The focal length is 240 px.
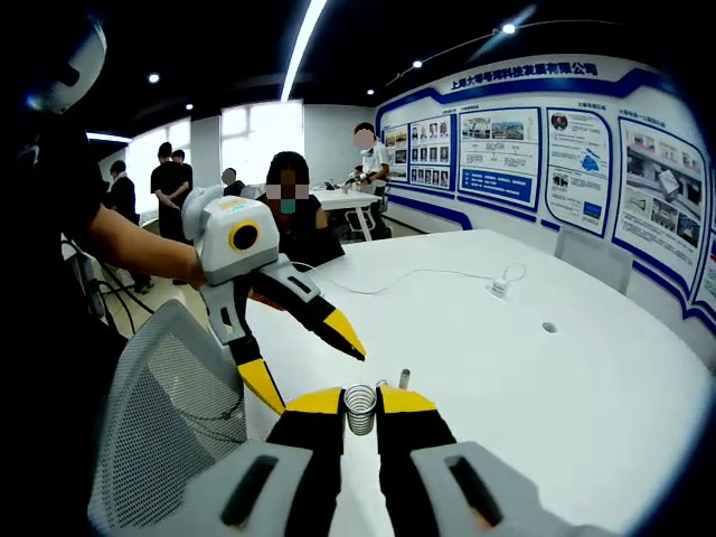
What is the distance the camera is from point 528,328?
1.344 feet

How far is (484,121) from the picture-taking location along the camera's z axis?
1.965m

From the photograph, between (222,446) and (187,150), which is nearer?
(222,446)

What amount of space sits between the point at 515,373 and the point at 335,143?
4.839 m

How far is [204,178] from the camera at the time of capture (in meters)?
3.447

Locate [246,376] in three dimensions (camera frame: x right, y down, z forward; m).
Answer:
(-0.085, 0.073, 0.148)

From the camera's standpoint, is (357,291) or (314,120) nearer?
(357,291)

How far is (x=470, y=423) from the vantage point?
244mm

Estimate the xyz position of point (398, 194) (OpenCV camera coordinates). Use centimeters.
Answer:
(68.4, -154.3, 417.0)

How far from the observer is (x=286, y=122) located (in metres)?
3.667

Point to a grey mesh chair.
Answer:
(168,414)

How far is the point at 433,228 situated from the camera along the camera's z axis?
347.2 cm

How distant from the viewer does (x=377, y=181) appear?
271.7 cm

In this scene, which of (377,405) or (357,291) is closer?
(377,405)

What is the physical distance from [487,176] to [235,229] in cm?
279.3

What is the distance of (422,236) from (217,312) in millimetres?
940

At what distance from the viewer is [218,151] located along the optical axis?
11.078 ft

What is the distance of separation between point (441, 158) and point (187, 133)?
454.7cm

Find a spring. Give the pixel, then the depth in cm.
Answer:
[359,410], 10.0 cm
